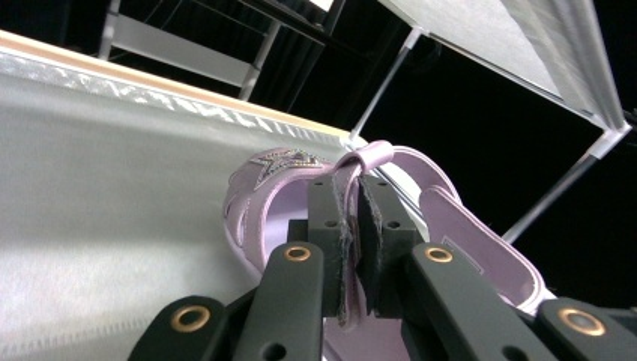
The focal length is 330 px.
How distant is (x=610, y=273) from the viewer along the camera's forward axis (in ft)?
3.025

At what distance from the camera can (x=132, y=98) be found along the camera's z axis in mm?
291

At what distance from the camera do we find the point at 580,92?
22.8 cm

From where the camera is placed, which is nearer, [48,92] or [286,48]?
[48,92]

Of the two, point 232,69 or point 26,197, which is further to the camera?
point 232,69

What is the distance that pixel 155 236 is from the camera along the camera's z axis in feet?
0.604

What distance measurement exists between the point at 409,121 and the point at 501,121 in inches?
15.73

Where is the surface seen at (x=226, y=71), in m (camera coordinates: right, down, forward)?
(-0.505, -0.598, 1.778)

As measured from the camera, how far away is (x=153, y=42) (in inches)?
59.02

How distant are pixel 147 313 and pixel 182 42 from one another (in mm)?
1706

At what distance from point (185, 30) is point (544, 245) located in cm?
186.0

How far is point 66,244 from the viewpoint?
154mm

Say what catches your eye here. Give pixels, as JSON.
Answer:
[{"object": "sandal", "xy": [473, 232]}]

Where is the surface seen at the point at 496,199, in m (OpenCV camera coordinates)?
(0.614, 0.063, 1.120)

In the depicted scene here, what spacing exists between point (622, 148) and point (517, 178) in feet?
0.906

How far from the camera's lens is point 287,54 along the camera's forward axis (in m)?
1.869

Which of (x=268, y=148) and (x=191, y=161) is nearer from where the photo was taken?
(x=191, y=161)

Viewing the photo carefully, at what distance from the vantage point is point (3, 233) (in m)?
0.145
